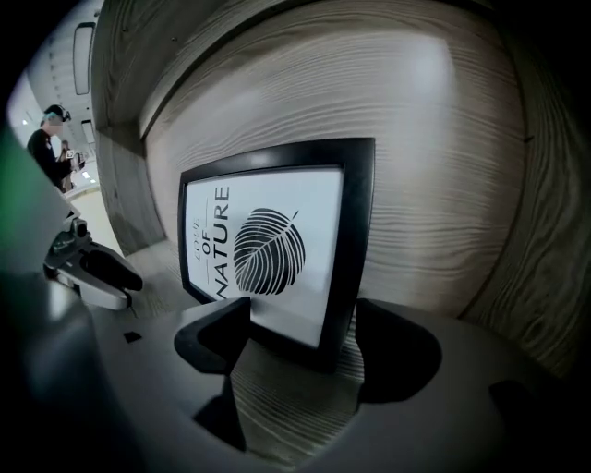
### Find the depth of pixel <282, 235>. Use millimetres. A rough figure will do.
around 91 mm

### What's the distance from my viewpoint to pixel <343, 328>, in millimetres? A rough figure will do.
around 74 mm

### Guess how far pixel <307, 223> is from the lens. Use millimetres. A rough figure will do.
around 82 mm

### Pixel <282, 235> from pixel <307, 223>, distance, in millimetres? A rough figure will do.
around 20 mm

### For this image, determine the depth of pixel <266, 289>. Use millimetres. A rough figure will do.
around 98 mm

### Estimate the distance between the camera and pixel <305, 171>. Use millimetres. A rough figure will do.
around 82 mm

